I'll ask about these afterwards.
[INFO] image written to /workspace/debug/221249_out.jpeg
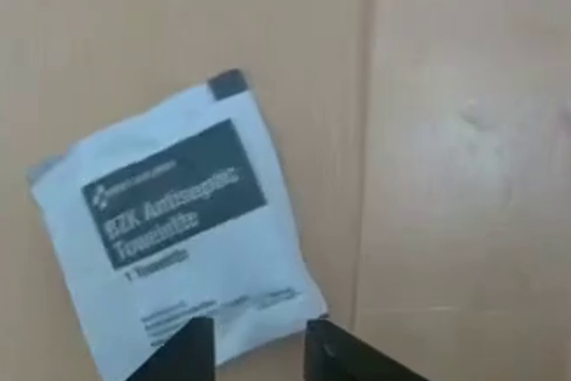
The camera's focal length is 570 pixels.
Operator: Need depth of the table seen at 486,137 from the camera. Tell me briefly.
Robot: Seen from the camera, the table seen at 486,137 lies at a depth of 112 millimetres.
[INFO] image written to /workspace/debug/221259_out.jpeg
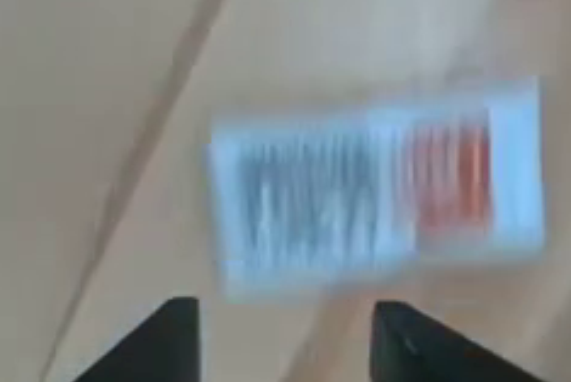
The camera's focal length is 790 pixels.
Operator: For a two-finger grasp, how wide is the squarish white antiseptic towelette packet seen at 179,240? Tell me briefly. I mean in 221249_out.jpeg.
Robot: The width of the squarish white antiseptic towelette packet seen at 179,240 is 51 millimetres.
